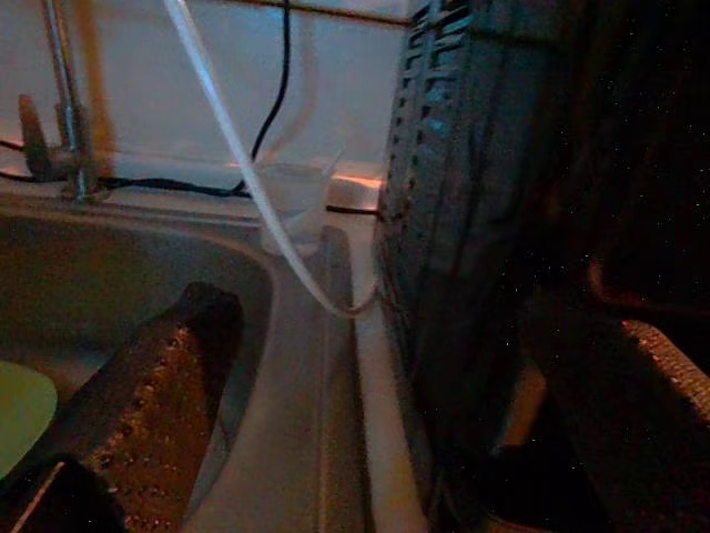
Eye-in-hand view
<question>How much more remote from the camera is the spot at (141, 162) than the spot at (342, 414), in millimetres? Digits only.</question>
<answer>259</answer>
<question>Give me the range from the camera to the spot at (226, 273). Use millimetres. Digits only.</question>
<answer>388</answer>
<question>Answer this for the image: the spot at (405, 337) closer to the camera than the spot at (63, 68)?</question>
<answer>Yes.</answer>
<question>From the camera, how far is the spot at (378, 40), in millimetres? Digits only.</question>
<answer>418</answer>
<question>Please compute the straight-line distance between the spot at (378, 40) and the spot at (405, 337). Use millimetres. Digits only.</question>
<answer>310</answer>
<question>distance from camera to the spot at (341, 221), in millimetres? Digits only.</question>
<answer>449</answer>
